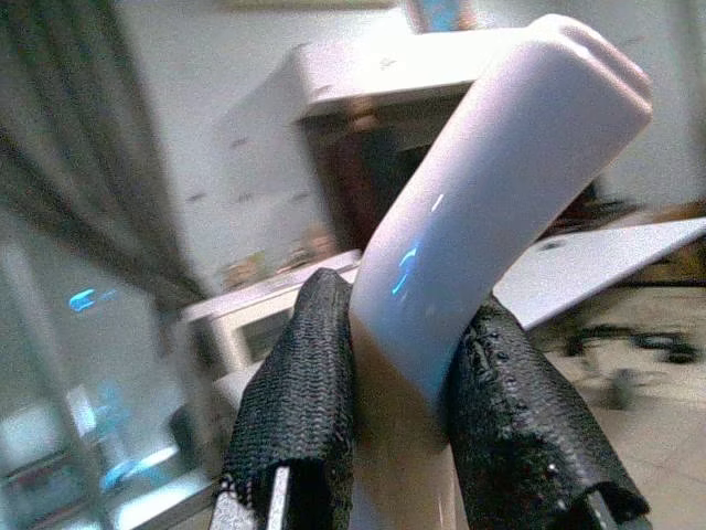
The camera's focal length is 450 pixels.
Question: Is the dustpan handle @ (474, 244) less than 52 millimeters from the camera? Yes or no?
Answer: No.

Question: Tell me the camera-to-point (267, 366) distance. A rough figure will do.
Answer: 66 millimeters.

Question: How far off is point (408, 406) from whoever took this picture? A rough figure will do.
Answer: 76 millimeters.

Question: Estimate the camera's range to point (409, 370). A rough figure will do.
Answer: 74 millimeters.

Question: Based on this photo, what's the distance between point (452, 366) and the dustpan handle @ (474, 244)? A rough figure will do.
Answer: 20 millimeters.

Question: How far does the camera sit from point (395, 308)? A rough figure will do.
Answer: 72 millimeters.

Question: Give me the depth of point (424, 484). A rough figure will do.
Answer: 83 millimeters.

